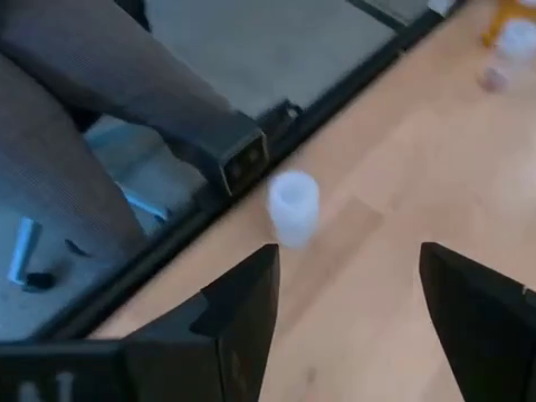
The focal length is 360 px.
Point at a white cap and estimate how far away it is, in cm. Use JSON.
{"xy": [518, 42], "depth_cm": 33.3}
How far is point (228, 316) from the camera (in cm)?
6.3
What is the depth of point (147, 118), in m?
0.685
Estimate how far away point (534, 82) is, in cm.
39.3
